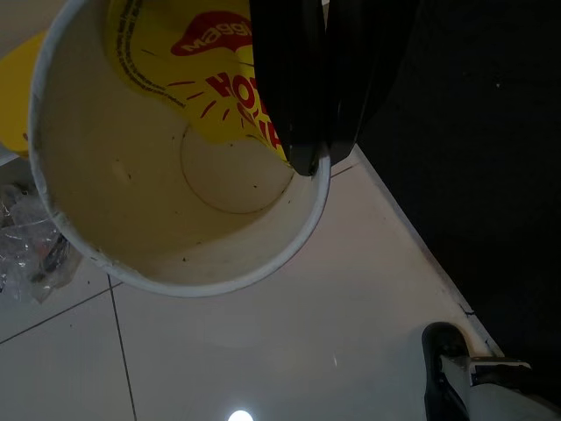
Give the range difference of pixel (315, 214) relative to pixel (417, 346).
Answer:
-18.4 inches.
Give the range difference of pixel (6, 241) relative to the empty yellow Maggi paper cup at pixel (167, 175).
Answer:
18.0 inches.
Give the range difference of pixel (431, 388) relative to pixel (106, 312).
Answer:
-4.6 inches.
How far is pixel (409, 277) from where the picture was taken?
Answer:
23.3 inches.
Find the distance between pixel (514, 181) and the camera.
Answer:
22.6 inches.
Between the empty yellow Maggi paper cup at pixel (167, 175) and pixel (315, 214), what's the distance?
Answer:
3.3 inches.
